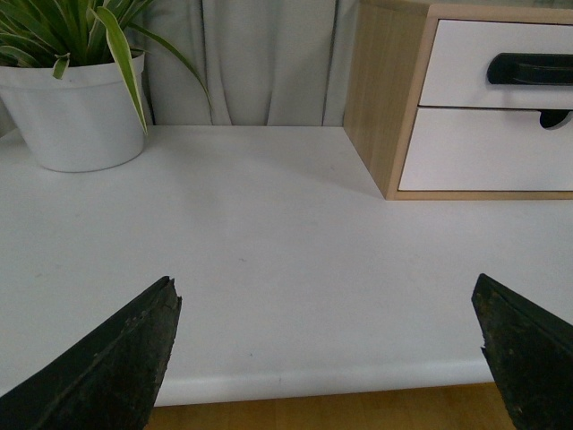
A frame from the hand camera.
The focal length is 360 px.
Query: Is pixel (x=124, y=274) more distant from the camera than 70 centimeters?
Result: No
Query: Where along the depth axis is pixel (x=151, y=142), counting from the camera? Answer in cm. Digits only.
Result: 57.7
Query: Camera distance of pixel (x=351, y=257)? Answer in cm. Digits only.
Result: 34.2
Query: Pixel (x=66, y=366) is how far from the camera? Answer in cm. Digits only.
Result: 6.5
